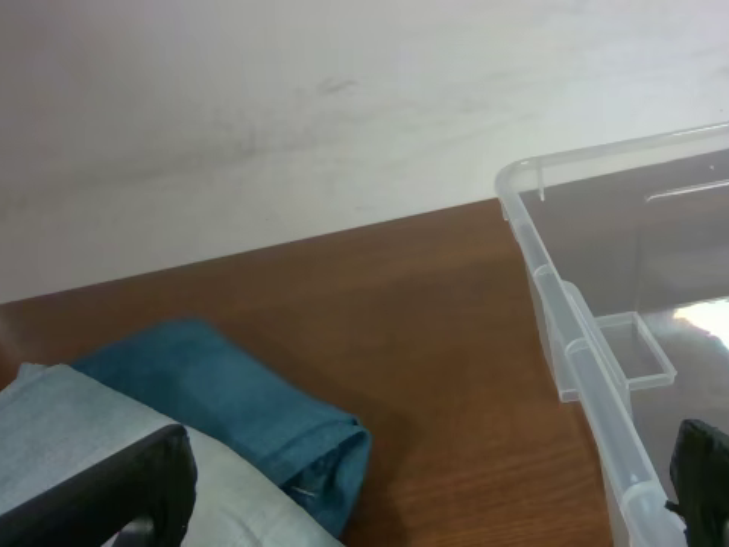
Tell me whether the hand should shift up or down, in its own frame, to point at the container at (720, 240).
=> Down.
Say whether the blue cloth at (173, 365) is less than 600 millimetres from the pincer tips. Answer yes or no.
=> Yes.
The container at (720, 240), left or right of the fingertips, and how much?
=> Right by 200 millimetres.
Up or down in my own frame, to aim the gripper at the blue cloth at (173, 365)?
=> Down.
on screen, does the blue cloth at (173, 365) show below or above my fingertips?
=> Above.
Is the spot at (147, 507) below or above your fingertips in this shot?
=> Below.
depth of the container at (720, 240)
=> Approx. 347 millimetres.
